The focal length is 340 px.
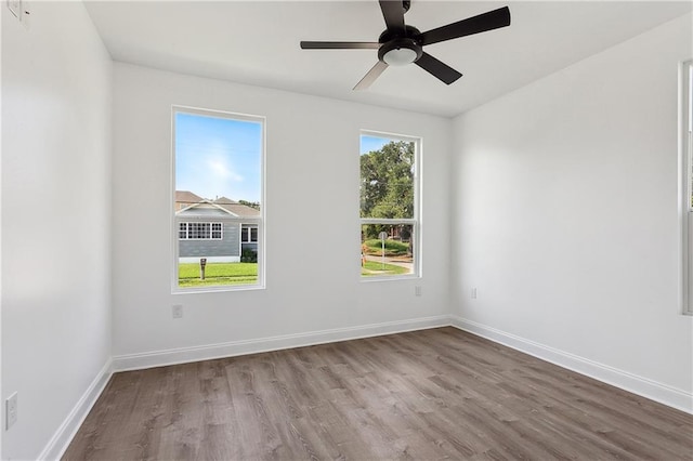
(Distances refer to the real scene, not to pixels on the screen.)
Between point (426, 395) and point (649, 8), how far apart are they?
10.4 feet

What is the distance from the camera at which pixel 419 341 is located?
3957mm

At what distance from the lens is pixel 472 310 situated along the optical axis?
4.31 m

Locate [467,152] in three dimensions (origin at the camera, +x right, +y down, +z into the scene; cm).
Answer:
(156, -101, 443)

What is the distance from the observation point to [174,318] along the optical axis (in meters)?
3.28

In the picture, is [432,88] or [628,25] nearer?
[628,25]

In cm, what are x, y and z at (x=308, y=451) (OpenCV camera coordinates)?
(-22, 127, 197)

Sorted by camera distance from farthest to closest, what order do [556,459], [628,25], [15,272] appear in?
1. [628,25]
2. [556,459]
3. [15,272]

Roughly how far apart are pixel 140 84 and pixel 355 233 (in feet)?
8.56

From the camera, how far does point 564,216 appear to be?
3246 mm

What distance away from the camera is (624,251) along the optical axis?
2781mm

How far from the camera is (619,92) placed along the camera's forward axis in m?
2.81

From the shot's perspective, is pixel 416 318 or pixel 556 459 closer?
pixel 556 459

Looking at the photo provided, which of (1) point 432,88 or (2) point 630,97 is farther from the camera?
(1) point 432,88

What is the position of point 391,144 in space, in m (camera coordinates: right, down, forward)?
(0.58, -1.11, 4.43)

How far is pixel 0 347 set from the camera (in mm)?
1382

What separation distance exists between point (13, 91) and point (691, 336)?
4.19 metres

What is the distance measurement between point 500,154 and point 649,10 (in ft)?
5.67

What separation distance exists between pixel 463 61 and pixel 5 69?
3081 mm

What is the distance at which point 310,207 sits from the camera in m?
3.85

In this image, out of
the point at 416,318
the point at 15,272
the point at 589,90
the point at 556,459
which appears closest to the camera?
the point at 15,272

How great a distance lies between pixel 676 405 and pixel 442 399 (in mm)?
1631

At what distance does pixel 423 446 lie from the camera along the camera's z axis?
2.02 metres
